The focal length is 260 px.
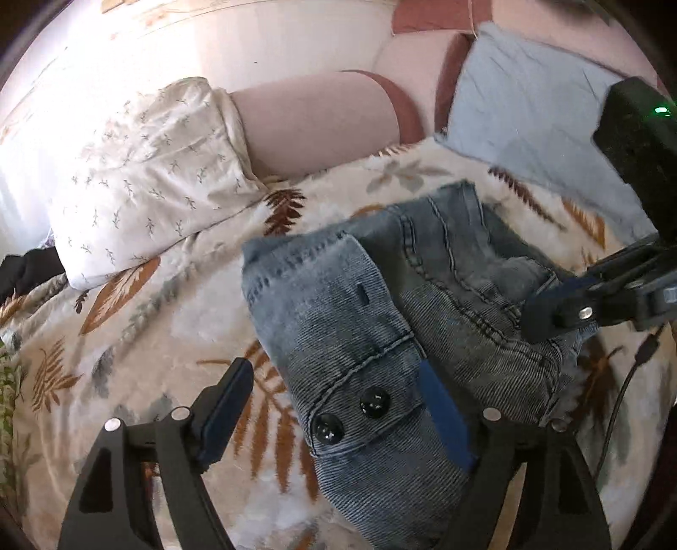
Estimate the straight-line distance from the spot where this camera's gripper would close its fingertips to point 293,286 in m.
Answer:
0.051

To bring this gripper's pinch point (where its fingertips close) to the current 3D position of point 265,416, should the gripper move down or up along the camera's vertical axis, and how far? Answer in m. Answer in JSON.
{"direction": "down", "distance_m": 0.049}

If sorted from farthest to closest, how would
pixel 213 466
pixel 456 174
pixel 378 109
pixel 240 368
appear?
pixel 378 109 → pixel 456 174 → pixel 213 466 → pixel 240 368

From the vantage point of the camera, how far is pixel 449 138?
46.8 centimetres

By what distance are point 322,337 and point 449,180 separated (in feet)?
1.188

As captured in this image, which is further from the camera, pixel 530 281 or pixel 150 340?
pixel 150 340

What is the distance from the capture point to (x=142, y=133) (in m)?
0.279

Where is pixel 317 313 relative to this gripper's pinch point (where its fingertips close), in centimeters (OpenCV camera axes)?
(-0.9, -2.3, 0.7)

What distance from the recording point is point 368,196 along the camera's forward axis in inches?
13.48

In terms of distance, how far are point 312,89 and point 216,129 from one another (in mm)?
220

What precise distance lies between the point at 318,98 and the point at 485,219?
41.8 cm

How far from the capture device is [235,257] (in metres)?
0.278

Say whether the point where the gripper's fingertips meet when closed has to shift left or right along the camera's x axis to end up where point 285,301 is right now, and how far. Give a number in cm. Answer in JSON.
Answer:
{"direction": "left", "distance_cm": 2.9}

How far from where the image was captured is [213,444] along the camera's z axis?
2.47 inches

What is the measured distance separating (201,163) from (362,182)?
0.248 metres

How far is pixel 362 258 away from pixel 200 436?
0.383ft

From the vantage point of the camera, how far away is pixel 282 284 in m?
0.161

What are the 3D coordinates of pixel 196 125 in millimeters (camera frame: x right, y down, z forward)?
(-225, -271, 318)

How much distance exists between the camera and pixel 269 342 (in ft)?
0.476

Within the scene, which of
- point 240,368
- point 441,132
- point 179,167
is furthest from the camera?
point 441,132

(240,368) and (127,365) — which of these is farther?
(127,365)

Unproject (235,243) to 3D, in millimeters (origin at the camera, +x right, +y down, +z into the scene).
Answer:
(-117, -57, 290)

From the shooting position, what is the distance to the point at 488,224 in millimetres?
205

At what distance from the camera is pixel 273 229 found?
12.02 inches

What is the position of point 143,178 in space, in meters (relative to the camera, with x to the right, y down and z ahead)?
(-0.265, -0.156, 0.264)

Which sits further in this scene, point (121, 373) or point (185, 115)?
point (185, 115)
